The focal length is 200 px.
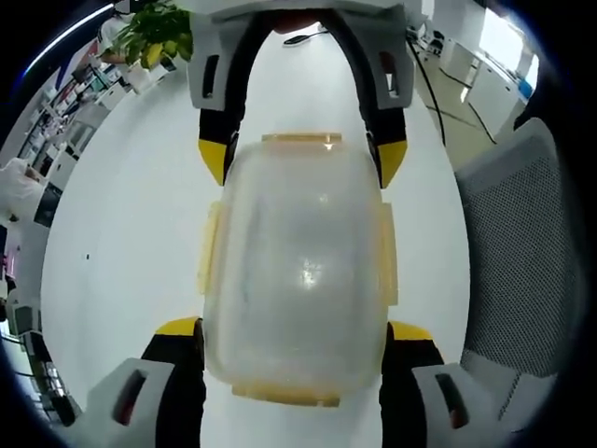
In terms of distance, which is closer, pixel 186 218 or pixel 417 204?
pixel 417 204

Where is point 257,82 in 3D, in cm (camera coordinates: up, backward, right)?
(28.7, -30.0, -7.3)

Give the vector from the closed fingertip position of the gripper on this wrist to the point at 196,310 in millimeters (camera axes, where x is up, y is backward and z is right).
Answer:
(-31, -48, -99)

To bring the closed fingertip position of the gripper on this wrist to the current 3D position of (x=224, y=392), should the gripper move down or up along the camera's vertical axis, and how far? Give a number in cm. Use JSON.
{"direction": "down", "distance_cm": 11.2}

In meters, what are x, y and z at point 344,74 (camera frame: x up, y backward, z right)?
(0.309, -0.291, 0.097)

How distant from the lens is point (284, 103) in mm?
263

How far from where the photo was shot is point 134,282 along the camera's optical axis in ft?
0.619

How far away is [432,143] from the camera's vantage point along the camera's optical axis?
21.7 cm

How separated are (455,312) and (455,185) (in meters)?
0.159

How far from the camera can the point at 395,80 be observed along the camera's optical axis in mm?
69

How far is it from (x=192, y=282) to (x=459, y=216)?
1.032 ft

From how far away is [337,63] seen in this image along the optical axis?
315 mm

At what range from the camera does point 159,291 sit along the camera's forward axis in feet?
0.596

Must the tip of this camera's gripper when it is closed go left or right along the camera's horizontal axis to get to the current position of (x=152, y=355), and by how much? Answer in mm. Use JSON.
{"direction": "left", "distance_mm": 57}

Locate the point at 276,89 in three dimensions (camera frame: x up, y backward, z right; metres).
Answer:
(0.249, -0.282, -0.033)

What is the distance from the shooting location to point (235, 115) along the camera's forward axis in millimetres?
94

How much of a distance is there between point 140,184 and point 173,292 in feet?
0.648

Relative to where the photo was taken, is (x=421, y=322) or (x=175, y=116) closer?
(x=421, y=322)

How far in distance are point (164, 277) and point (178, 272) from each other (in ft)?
0.076

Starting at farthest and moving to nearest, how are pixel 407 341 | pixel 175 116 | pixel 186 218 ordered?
pixel 175 116, pixel 186 218, pixel 407 341

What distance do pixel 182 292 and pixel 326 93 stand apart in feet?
1.139

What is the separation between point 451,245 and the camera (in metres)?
0.168

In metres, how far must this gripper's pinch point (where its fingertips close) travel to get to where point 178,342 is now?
0.075

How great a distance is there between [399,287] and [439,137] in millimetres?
242

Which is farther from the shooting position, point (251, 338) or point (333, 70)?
point (333, 70)

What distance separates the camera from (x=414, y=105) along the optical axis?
249 millimetres

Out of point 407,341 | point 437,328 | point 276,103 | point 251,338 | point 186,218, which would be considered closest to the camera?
point 407,341
